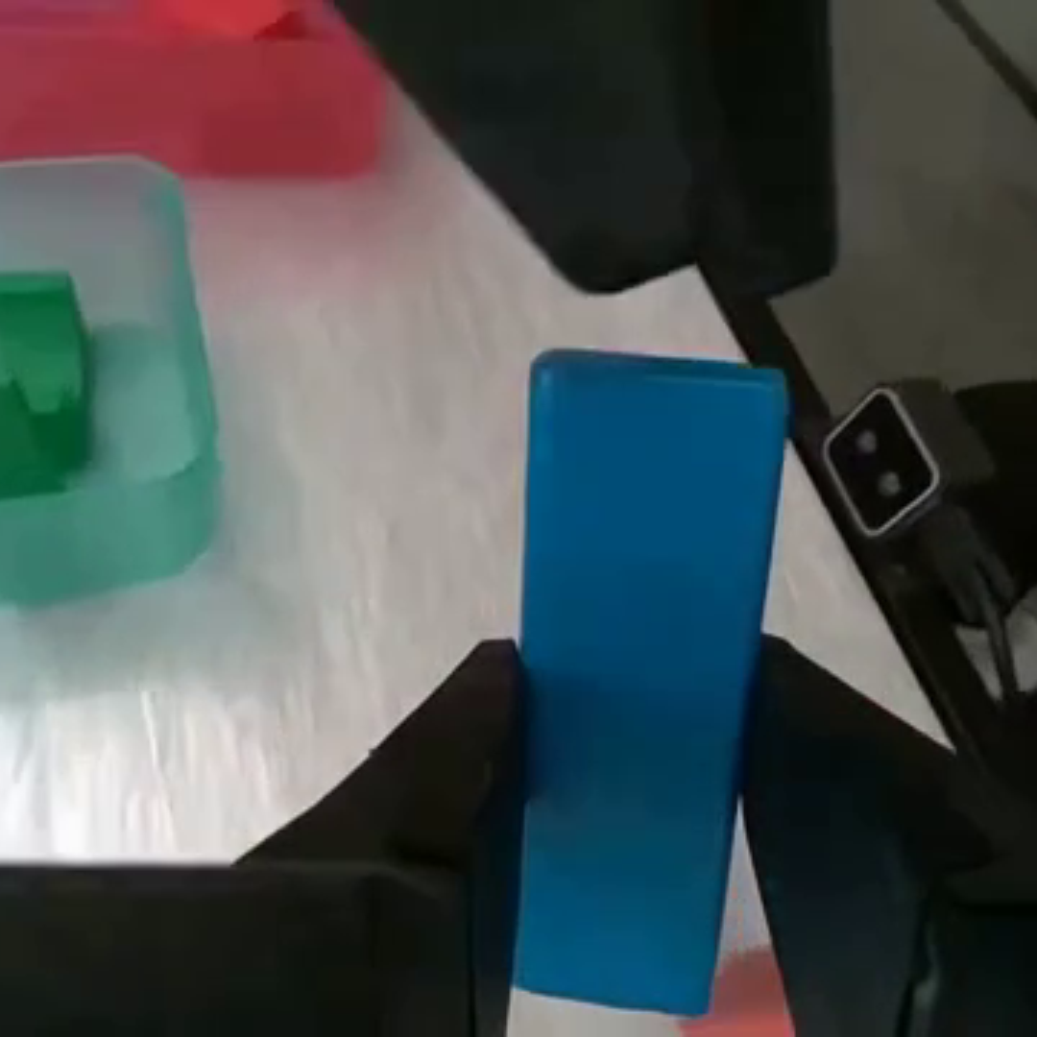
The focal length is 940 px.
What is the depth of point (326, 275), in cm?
37.5
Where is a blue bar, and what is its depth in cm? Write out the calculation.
Location: (658, 445)
Endpoints: (526, 671), (747, 693)
Apparent size = √((747 - 526)² + (693 - 671)²) = 222 px
True size ≈ 2.1 cm
Distance from the camera = focal length · true size / apparent size = 940 · 2.1 / 222 = 8.9 cm
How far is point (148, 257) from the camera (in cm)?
32.7
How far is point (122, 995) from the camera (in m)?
0.04
